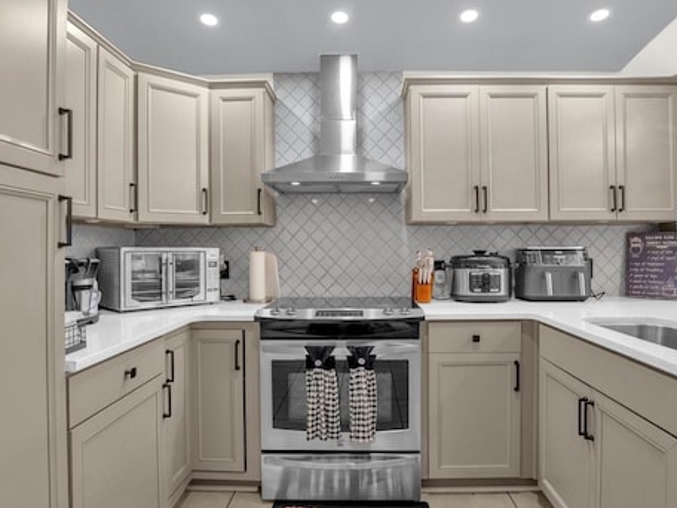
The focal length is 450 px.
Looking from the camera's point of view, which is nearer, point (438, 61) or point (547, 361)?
point (547, 361)

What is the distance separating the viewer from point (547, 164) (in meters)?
2.59

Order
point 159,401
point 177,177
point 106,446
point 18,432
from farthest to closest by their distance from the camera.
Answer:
point 177,177, point 159,401, point 106,446, point 18,432

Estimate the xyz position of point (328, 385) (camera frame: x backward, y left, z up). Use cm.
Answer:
(-217, 4, -62)

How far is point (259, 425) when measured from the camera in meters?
2.30

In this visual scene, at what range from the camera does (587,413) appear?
1.66m

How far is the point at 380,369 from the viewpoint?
7.31ft

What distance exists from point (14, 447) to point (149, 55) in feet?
7.80

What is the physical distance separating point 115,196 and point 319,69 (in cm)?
145

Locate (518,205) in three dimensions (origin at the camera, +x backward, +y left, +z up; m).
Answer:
(-2.61, -1.06, 0.28)

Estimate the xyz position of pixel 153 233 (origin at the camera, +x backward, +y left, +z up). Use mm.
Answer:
(-3042, 1207, 133)

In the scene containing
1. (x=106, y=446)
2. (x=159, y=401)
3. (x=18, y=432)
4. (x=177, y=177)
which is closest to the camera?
(x=18, y=432)

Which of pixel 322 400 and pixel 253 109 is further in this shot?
pixel 253 109

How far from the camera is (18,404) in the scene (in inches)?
44.3

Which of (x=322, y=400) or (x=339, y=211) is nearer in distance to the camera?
(x=322, y=400)

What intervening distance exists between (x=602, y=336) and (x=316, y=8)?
76.8 inches

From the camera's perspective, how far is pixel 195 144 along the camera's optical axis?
266cm

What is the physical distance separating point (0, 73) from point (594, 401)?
6.56ft

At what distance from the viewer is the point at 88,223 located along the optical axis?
2.52 meters

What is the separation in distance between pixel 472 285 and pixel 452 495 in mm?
1094

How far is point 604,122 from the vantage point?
2.56 m

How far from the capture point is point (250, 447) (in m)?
2.31

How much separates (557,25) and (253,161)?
185cm
